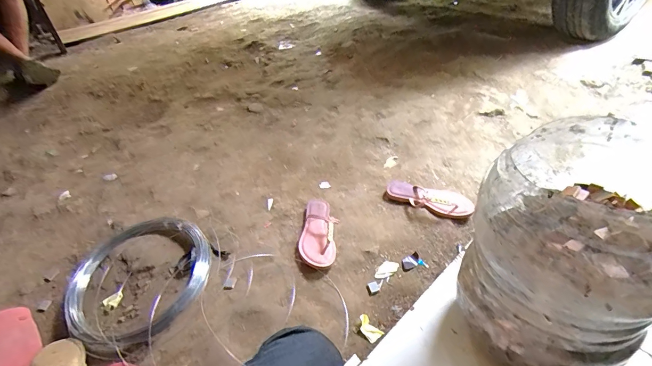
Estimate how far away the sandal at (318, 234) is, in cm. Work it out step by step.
Edge pixels: (320, 199), (315, 268)
Physical size ~ 17.5 cm
Size in pixels = sqrt((320 - 315)**2 + (268 - 199)**2) = 69 px
Focal length ~ 360 px
Depth = focal length * physical size / size in pixels = 360 * 17.5 / 69 = 91.3 cm
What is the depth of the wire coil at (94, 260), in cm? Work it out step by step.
Edge pixels: (68, 332), (207, 239)
Physical size ~ 40.5 cm
Size in pixels = sqrt((207 - 68)**2 + (332 - 239)**2) = 167 px
Depth = focal length * physical size / size in pixels = 360 * 40.5 / 167 = 87.3 cm
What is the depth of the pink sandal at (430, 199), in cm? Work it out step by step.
Edge pixels: (385, 188), (474, 211)
Physical size ~ 24.5 cm
Size in pixels = sqrt((474 - 385)**2 + (211 - 188)**2) = 92 px
Depth = focal length * physical size / size in pixels = 360 * 24.5 / 92 = 95.9 cm
